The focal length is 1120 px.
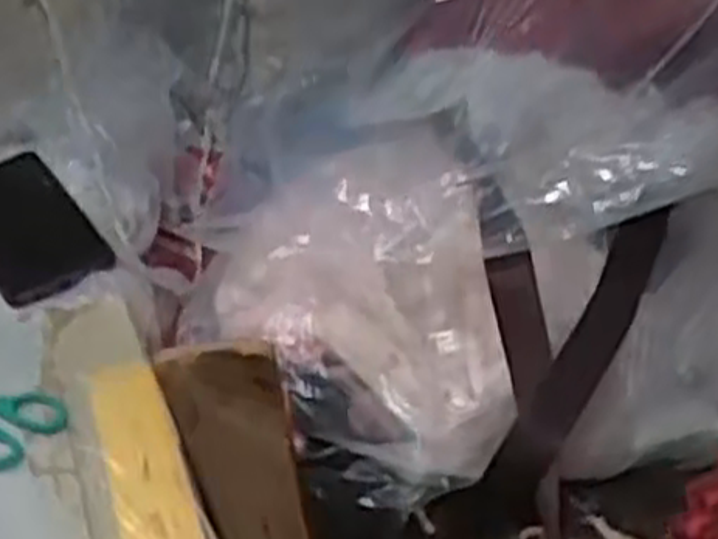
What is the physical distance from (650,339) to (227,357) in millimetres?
285

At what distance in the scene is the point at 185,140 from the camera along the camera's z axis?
0.927 metres

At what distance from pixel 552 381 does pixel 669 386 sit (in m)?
0.094

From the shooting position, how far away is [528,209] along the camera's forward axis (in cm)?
74.0

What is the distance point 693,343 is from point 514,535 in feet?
0.584

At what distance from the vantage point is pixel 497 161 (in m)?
0.763

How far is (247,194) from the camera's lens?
0.908 meters

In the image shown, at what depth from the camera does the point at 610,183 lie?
74.1 cm

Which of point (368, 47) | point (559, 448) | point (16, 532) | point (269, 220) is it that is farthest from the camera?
point (368, 47)

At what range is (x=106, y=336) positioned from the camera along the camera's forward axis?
701 mm

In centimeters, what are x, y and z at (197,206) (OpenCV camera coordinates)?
(-13.2, -5.2, 91.7)

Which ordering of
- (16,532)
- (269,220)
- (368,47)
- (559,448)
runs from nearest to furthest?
(16,532) → (559,448) → (269,220) → (368,47)

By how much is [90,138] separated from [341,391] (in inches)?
11.07

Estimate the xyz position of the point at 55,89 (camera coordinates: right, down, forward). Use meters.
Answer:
(-0.224, -0.133, 0.820)

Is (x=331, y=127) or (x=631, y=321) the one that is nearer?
(x=631, y=321)

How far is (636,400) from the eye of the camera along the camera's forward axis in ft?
2.478

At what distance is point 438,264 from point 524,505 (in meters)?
0.169

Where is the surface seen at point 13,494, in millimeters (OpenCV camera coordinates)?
(-182, 119, 587)

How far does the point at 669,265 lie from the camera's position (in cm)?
78.6

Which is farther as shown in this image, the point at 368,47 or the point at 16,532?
the point at 368,47

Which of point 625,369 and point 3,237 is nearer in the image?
point 625,369

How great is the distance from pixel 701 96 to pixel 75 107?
17.94 inches

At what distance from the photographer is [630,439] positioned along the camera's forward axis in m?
0.766
